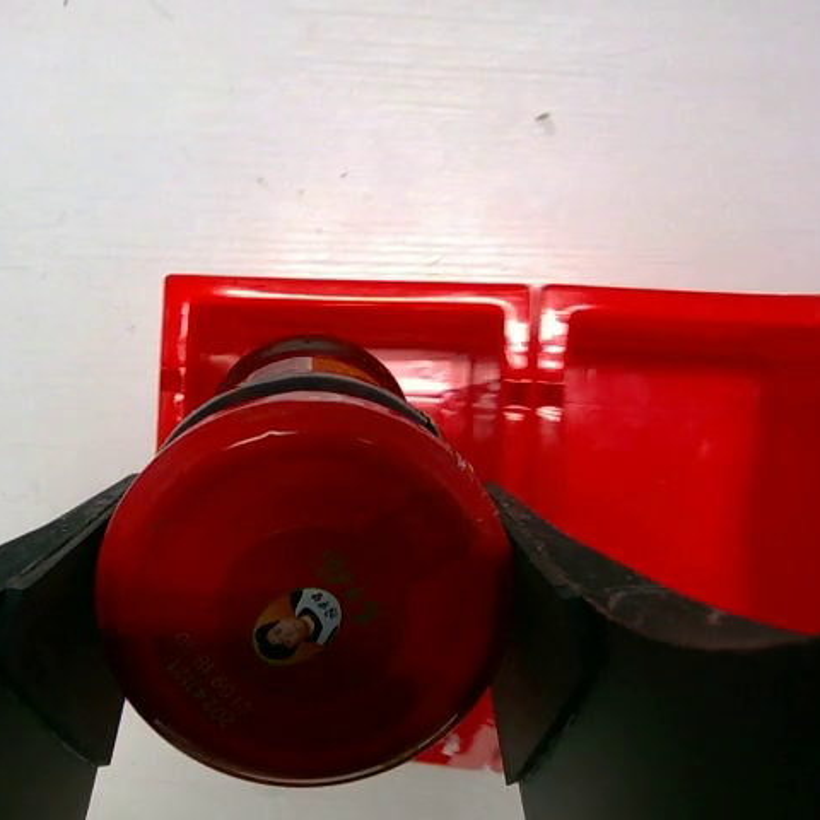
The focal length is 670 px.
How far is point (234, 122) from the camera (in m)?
0.297
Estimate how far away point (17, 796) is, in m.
0.088
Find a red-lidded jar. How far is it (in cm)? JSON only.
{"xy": [299, 554], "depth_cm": 10.0}
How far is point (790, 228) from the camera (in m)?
0.278
